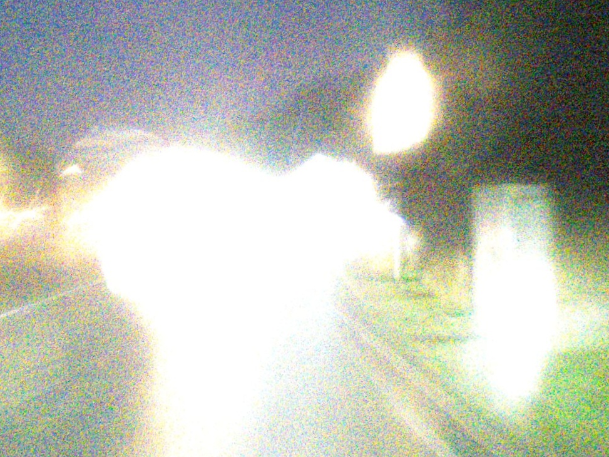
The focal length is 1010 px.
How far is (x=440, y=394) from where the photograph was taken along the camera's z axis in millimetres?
8707

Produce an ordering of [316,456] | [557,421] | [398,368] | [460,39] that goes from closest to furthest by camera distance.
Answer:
[316,456]
[557,421]
[398,368]
[460,39]

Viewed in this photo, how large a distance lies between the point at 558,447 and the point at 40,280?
16300mm

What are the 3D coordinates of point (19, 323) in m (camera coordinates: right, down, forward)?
(-3.70, 1.19, 12.85)

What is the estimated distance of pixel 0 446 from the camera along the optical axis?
6.38 m

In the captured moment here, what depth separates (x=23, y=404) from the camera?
7.83 m

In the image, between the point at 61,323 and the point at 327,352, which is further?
the point at 61,323

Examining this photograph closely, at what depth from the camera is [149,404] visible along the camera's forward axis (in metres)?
7.90

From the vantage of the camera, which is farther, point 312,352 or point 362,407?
point 312,352

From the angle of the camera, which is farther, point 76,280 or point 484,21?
point 76,280

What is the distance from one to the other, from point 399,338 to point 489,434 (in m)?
4.42

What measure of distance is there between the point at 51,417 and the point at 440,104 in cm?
1515

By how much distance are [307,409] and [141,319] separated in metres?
6.49

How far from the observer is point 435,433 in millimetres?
7328

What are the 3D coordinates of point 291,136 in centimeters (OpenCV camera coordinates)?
(-56, -369, 4250)

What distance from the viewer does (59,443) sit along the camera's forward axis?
6.57 m

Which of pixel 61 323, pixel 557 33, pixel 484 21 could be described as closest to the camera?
pixel 61 323

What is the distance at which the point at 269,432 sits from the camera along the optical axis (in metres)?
7.12

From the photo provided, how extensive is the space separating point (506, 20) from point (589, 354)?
10.4 m

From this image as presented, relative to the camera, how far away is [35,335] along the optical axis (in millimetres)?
11837

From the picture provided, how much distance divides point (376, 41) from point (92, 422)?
15.1m

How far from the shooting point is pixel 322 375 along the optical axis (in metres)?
9.72

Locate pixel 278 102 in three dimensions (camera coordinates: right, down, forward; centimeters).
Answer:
(-111, -504, 4237)
